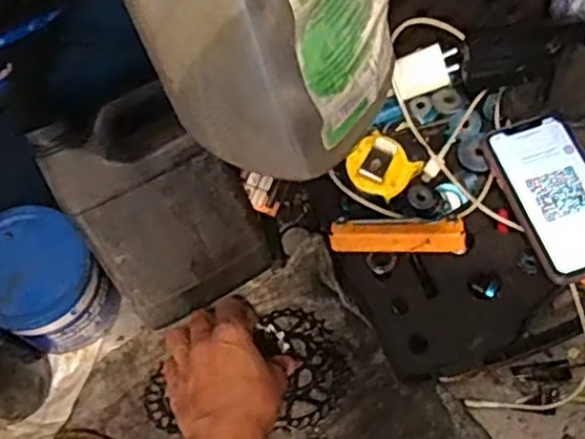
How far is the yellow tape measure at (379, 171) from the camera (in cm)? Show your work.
Endpoints: (354, 147), (406, 190)
Real span ≈ 5.8 cm
Span in the image = √((406 - 354)² + (190 - 147)²) = 67 px
Focal length ≈ 690 px
Depth = focal length × real span / span in the image = 690 × 5.8 / 67 = 59.7 cm
